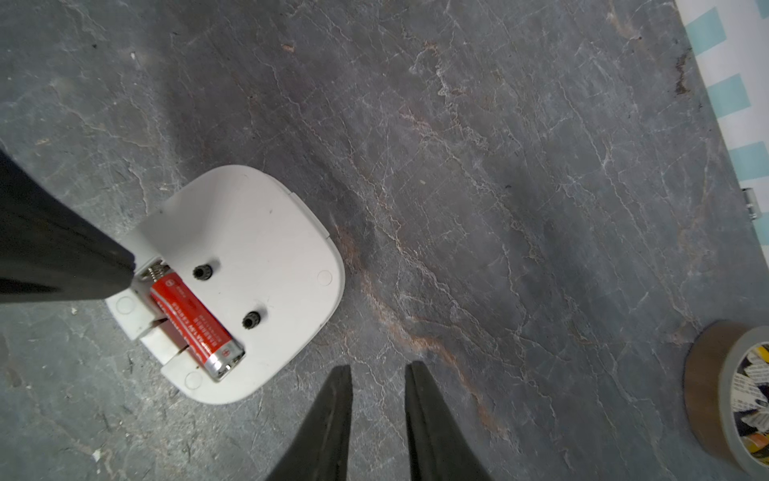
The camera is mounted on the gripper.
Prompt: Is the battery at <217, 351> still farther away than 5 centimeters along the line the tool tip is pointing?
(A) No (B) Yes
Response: A

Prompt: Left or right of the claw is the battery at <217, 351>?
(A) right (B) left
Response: B

